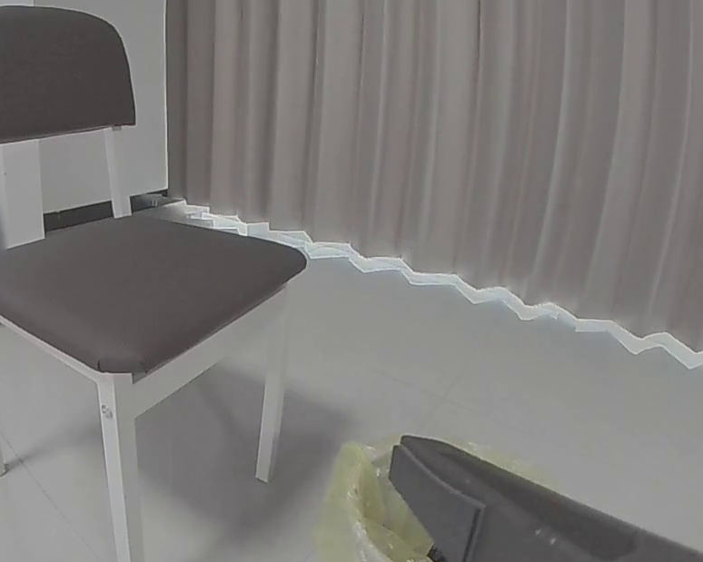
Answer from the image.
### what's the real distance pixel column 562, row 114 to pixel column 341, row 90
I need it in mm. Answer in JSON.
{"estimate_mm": 824}

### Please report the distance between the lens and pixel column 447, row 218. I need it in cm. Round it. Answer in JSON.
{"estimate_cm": 179}

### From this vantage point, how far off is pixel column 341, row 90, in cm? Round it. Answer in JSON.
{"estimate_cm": 182}

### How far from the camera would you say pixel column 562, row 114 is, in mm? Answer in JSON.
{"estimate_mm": 1464}

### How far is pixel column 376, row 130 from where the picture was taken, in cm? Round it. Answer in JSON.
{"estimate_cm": 178}

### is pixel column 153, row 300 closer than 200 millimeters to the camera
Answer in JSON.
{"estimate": false}

